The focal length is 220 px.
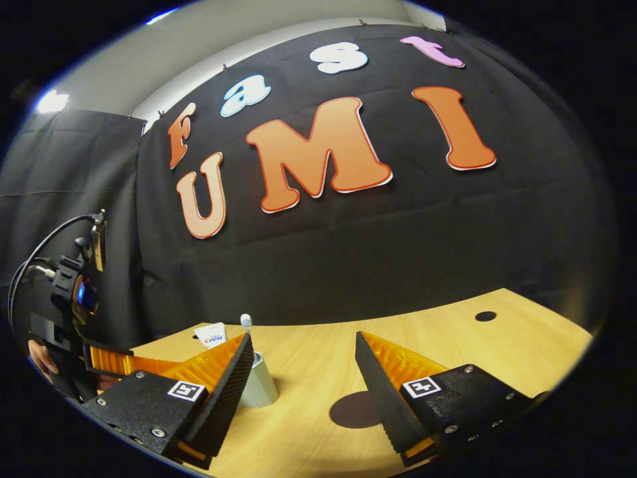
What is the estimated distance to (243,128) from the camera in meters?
0.62

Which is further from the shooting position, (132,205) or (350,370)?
(132,205)

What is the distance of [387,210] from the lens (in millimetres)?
504

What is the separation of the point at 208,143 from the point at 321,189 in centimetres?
54.3

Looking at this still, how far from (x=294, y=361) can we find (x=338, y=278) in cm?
27.7

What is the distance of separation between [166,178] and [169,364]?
3.425 ft

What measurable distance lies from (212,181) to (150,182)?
1.706ft

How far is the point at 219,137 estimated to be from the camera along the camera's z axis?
0.66 metres

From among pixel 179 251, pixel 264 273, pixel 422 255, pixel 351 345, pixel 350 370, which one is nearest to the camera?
pixel 350 370

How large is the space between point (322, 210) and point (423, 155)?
0.32m

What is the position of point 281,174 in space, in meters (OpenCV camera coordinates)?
(-0.103, -0.209, 0.579)

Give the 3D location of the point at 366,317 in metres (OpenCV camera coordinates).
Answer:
(0.143, 0.253, 0.567)

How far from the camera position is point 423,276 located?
1.644 feet

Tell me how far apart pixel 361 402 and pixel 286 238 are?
503 mm

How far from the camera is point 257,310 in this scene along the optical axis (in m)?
0.68

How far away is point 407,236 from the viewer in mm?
500

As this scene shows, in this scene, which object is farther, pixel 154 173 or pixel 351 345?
pixel 154 173

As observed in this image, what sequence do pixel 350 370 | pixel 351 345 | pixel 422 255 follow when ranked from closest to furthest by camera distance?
pixel 350 370, pixel 351 345, pixel 422 255

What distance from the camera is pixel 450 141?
0.42 metres

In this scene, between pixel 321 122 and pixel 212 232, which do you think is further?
pixel 212 232

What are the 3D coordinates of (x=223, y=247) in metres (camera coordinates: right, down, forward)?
(-0.333, 0.032, 0.693)

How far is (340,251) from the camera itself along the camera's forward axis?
562 millimetres

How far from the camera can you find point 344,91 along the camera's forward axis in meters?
0.48
